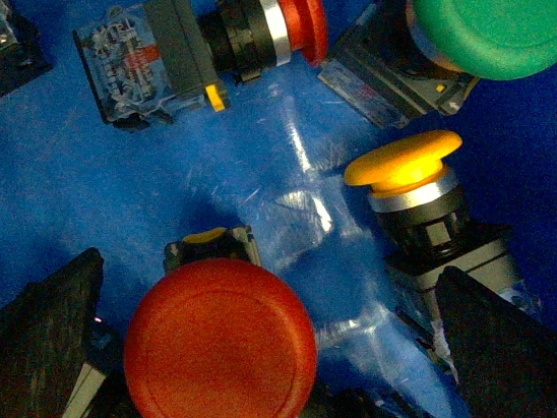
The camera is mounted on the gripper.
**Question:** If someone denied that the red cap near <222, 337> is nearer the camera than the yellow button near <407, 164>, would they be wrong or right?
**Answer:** wrong

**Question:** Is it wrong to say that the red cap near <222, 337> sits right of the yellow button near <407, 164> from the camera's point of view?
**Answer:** yes

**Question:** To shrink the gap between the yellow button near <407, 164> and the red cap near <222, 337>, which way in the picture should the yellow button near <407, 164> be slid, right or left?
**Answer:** left

